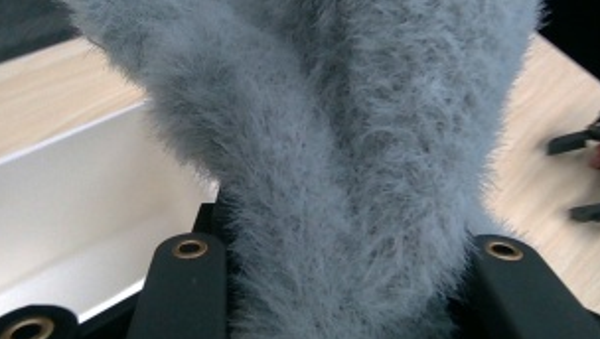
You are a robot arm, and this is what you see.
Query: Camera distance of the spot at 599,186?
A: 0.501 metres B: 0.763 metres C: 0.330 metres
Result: A
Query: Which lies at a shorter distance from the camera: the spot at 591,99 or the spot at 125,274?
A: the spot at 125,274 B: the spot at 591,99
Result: A
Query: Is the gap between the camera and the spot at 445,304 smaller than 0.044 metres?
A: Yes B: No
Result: B
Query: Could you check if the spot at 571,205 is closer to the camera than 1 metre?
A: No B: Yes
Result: B
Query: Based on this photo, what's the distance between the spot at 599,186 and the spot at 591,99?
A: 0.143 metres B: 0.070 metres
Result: A
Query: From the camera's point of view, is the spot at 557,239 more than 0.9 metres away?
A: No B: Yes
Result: A
